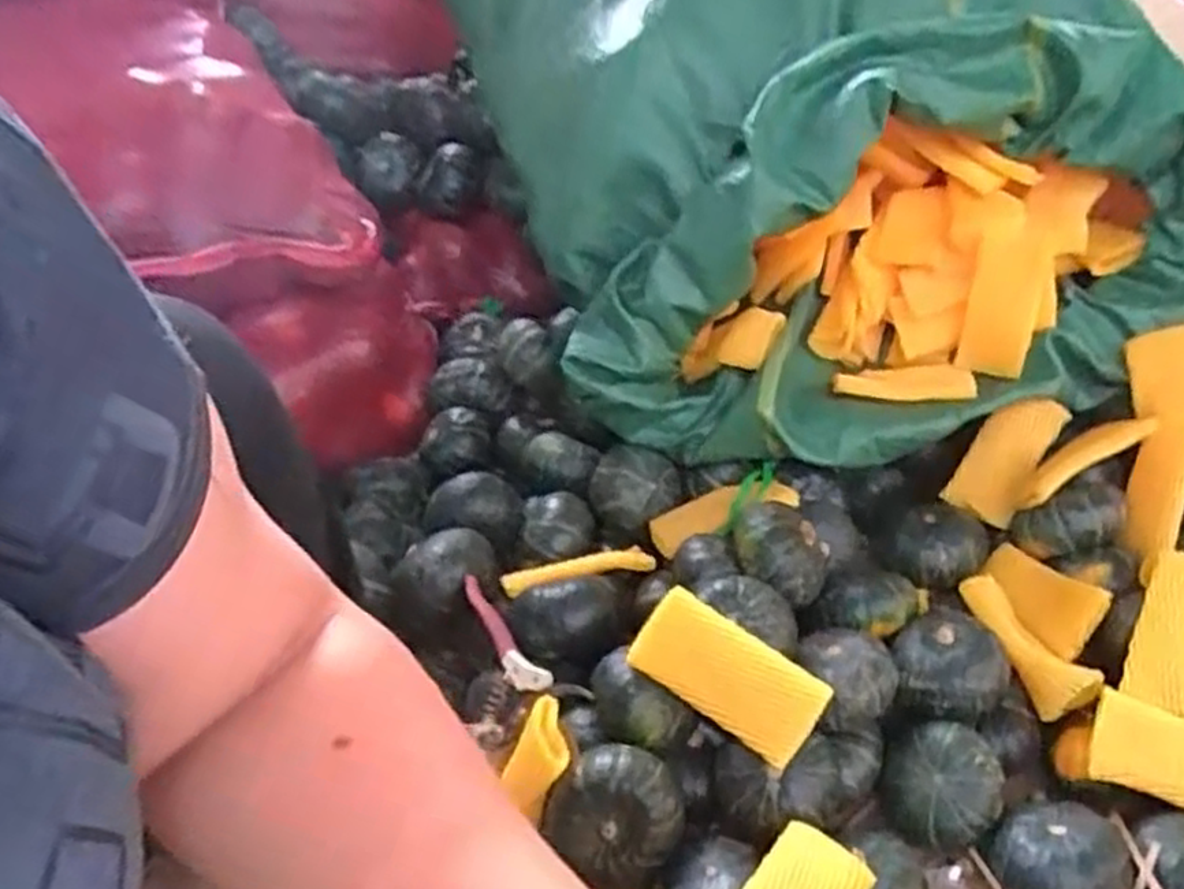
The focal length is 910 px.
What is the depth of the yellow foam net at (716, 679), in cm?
68.2
